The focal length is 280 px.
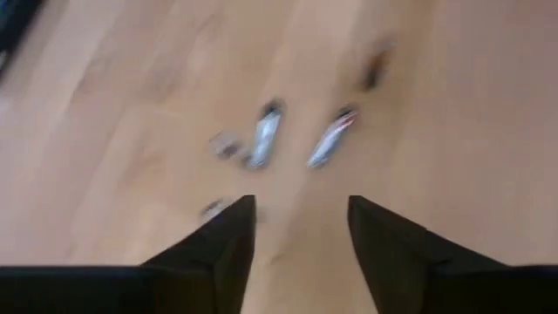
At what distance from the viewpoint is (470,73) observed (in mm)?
178

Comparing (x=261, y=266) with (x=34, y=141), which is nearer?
(x=261, y=266)

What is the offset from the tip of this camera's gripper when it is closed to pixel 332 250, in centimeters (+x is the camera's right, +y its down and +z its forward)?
(2.0, 3.4, 5.6)

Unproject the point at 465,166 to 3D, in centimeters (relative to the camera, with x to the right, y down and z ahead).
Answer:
(10.8, 0.3, 16.5)

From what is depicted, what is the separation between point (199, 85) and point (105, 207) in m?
0.107

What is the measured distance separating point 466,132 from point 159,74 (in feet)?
0.703

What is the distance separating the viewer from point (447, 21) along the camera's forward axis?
18.9 cm

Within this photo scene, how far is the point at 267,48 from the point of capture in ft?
0.669

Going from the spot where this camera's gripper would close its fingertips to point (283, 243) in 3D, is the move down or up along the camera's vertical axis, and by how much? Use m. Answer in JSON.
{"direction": "down", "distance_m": 0.031}

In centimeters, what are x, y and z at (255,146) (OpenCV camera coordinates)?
(-1.8, -1.0, 18.8)

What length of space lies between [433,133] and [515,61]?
0.071m

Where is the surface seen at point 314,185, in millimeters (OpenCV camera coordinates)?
(20, 15, 176)

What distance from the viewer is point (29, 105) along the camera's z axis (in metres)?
0.224

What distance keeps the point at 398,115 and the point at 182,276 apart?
0.555 feet

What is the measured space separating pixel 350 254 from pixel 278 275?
0.044m

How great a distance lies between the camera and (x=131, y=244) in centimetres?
18.5

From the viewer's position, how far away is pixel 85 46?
23.0 cm

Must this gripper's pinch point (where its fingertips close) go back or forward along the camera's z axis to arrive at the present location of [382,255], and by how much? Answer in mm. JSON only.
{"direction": "back", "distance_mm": 29}

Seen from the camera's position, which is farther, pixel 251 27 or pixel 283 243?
pixel 251 27

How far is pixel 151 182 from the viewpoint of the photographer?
19.3cm

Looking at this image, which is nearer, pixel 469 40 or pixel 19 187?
pixel 469 40

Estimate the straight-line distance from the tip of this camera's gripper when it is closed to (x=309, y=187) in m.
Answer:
0.067

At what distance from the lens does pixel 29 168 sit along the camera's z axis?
0.690 ft

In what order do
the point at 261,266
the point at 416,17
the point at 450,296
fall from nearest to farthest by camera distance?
the point at 450,296 < the point at 261,266 < the point at 416,17

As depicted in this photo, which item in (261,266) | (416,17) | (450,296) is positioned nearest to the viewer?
(450,296)

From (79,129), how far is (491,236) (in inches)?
11.13

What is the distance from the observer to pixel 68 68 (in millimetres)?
227
